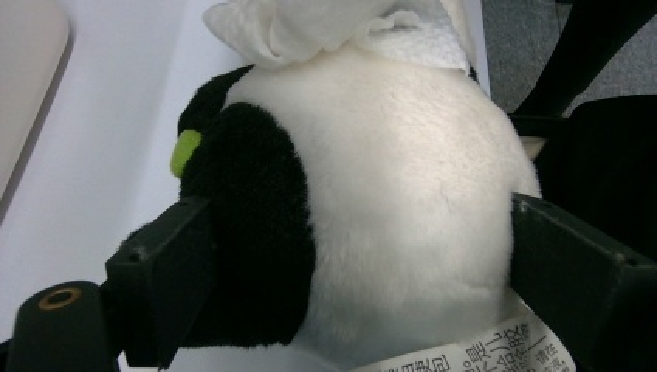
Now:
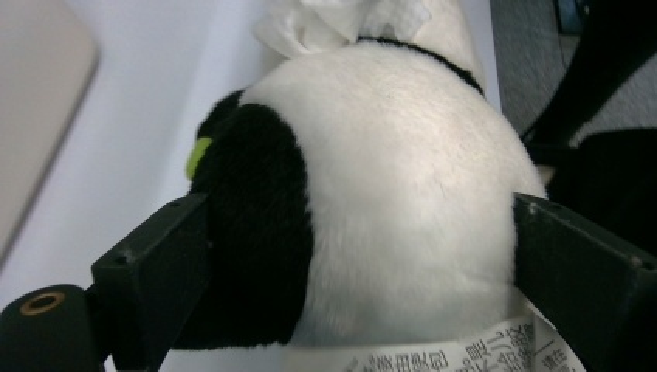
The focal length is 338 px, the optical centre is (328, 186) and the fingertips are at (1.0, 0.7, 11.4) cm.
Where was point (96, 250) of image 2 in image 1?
[81, 239]
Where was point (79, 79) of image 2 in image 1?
[54, 58]
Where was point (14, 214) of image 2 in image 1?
out of view
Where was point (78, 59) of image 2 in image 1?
[51, 36]
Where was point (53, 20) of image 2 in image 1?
out of view
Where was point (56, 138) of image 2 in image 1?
[33, 123]
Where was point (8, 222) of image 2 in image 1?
out of view
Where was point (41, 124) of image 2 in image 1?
[15, 108]
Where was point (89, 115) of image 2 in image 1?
[66, 98]
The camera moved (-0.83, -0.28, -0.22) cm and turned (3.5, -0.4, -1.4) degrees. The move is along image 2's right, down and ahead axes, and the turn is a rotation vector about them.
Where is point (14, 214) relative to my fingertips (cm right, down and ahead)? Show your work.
In image 1: out of view, so can't triangulate
Depth ≈ 22.2 cm
Right of the camera ≈ -20.9 cm
Down from the camera ≈ 1.9 cm
From the fingertips = (right, down, depth) - fingertips = (-20.9, 1.9, 22.2) - (1.0, 0.7, 11.4) = (-21.9, 1.2, 10.8) cm
If I closed now, would that point be between the fingertips? no
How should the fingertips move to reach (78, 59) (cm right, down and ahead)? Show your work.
In image 1: (51, 36)
Lens distortion: small
With the camera's turn undone = (51, 36) rotated by (-3.5, 0.4, 1.4) degrees = (65, 54)
Shift in x = 65 - 78 = -13 px
Pixels from centre = 65 - 328 = -263 px
Depth = (focal length × move right - pixels from centre × move ahead) / shift = (338 × (-0.83) - (-263) × (-0.22)) / (-13) = (-280.54 - 57.86) / (-13) = -338.4 / (-13) = 26.0 cm
Right of the camera ≈ -19.5 cm
Down from the camera ≈ -9.9 cm
From the fingertips = (right, down, depth) - fingertips = (-19.5, -9.9, 26.0) - (1.0, 0.7, 11.4) = (-20.5, -10.6, 14.6) cm
If I closed now, would that point be between the fingertips? no
